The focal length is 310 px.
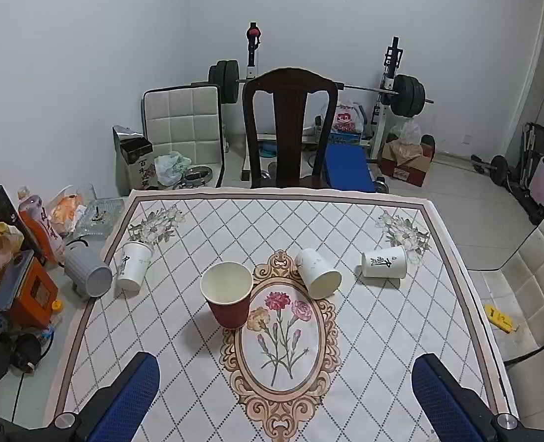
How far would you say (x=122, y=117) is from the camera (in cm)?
122.7

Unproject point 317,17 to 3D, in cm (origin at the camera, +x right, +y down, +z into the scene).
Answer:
(30.8, -154.3, 190.2)

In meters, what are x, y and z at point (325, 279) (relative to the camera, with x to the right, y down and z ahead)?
(0.102, 0.111, 0.566)

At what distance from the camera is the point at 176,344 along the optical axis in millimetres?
513

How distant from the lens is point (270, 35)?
6.583 ft

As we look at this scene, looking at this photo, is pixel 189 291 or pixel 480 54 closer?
pixel 189 291

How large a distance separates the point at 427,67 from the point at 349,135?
0.986 metres

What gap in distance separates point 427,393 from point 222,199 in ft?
2.558

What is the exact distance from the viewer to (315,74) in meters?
1.247

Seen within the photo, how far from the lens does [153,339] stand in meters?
0.518

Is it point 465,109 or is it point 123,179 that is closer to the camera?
point 123,179

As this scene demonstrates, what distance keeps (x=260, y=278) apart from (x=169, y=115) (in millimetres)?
1166

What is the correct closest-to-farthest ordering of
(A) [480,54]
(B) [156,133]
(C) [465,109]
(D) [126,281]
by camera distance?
(D) [126,281] → (B) [156,133] → (A) [480,54] → (C) [465,109]

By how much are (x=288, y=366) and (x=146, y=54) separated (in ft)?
5.326

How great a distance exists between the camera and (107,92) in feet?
3.480

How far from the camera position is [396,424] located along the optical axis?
1.291 feet

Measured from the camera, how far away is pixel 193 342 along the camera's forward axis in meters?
0.516

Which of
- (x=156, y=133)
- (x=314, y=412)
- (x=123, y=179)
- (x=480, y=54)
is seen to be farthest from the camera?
(x=480, y=54)

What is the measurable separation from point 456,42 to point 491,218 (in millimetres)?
1510

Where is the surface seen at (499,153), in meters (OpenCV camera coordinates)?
(2.361, -0.824, 2.517)

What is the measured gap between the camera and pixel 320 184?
5.042ft

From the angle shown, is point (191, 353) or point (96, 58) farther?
point (96, 58)

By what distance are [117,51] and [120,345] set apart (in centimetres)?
121.4
